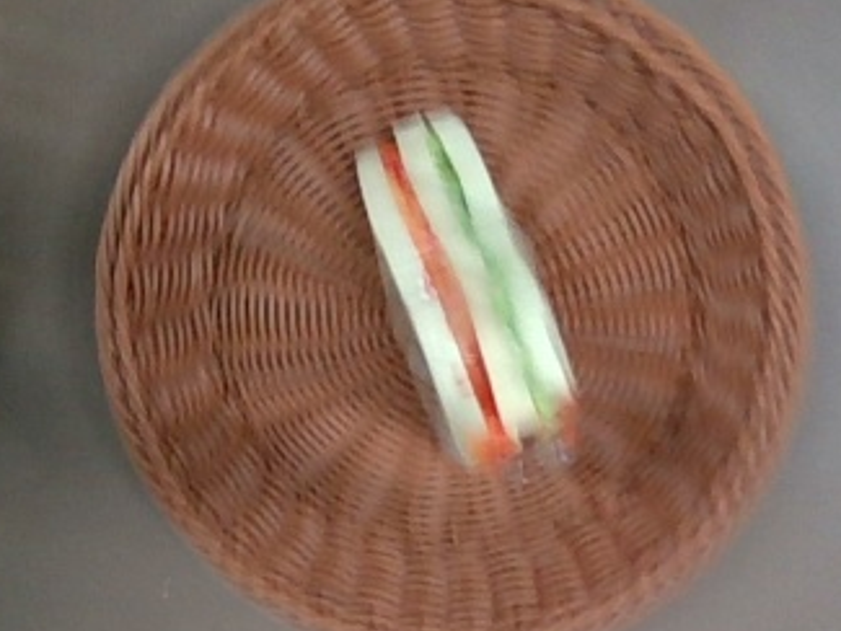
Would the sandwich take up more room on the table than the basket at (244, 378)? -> No
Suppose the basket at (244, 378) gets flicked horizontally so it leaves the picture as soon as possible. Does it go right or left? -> Left
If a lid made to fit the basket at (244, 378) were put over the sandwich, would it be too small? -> No
